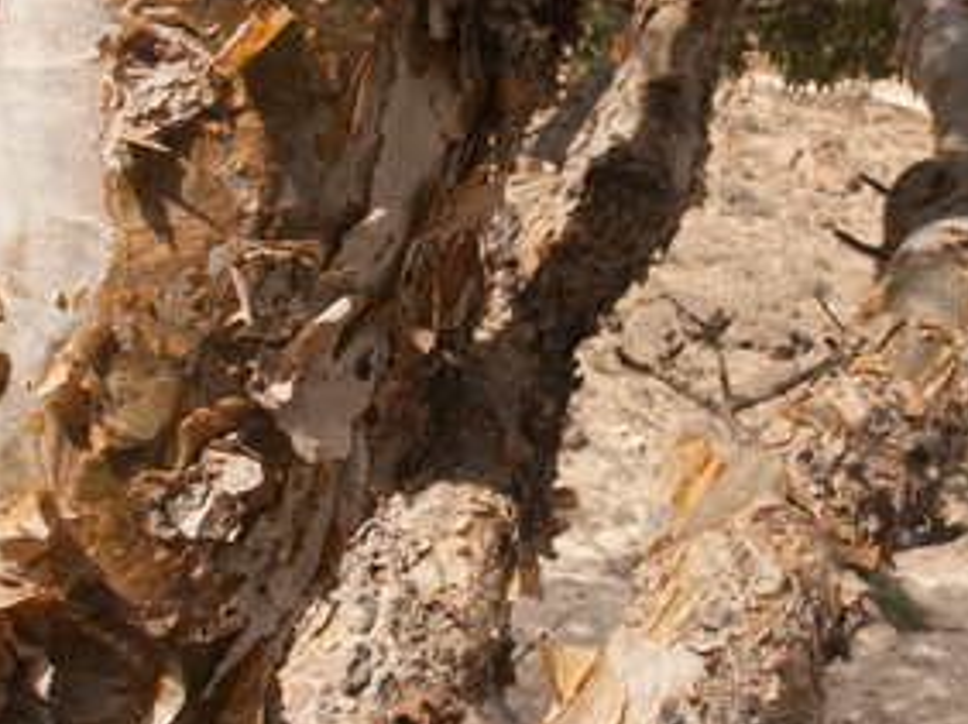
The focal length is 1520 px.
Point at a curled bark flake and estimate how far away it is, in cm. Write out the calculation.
Pixel: (159, 84)
Opposite edges: (135, 145), (180, 29)
Size in the image = sqrt((180 - 135)^2 + (145 - 29)^2) = 124 px
Real size ≈ 5.0 cm
Depth = focal length * real size / size in the image = 1520 * 5.0 / 124 = 61.3 cm
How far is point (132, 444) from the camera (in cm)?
61.7
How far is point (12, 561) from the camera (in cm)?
60.4
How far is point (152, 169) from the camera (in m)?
0.610
